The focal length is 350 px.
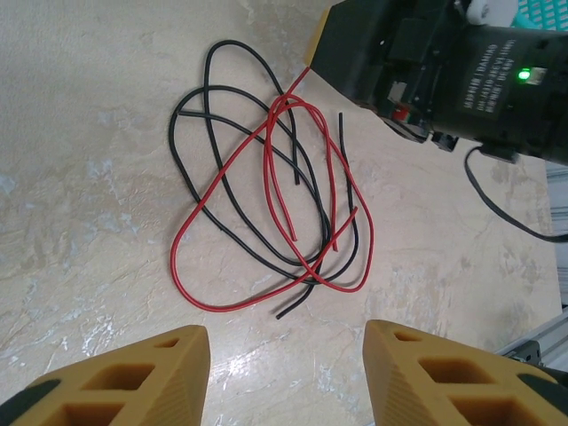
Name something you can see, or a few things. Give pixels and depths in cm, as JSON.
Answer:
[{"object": "desk", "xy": [81, 231], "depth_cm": 19.1}]

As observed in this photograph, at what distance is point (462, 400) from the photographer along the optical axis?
0.058 m

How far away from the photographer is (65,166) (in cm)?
18.9

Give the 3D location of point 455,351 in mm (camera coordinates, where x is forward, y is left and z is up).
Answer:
(72, -37, -29)

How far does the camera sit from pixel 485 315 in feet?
1.467

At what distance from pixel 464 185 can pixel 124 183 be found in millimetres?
407

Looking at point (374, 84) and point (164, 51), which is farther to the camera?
point (164, 51)

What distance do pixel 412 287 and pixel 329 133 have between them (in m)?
0.183

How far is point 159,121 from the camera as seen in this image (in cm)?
22.2

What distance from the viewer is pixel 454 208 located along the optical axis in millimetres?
425

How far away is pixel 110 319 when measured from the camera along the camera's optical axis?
0.196 m

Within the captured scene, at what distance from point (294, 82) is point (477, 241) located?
0.330m

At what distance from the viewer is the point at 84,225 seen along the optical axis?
193 mm

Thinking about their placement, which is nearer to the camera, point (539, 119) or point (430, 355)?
point (430, 355)

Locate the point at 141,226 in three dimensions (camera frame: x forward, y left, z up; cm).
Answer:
(21.0, 8.4, -1.0)

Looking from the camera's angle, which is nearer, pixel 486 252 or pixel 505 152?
pixel 505 152

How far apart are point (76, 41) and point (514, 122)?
0.233m

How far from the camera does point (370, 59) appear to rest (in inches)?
7.15
